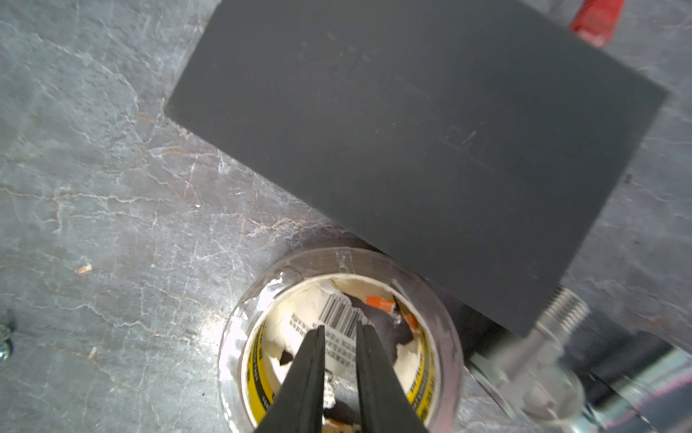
Which has the lower depth value, the spot at pixel <628, 148> or the spot at pixel <187, 391>?
The spot at pixel <628, 148>.

distance camera the spot at pixel <587, 327>
Report lengths in meters.
About 0.115 m.

Determine the distance from the spot at pixel <61, 94> to the spot at pixel <242, 368>. Report lengths in meters.
About 0.150 m.

Which one is farther, camera-wise: the spot at pixel <388, 44> or the spot at pixel <61, 94>?
The spot at pixel <61, 94>.

Let me know the depth of the spot at pixel <242, 368>. Report lengths in meters.
About 0.099 m.

So how far away from us is the spot at pixel <139, 222> in this picture? Report lengths in meters.
About 0.118 m.

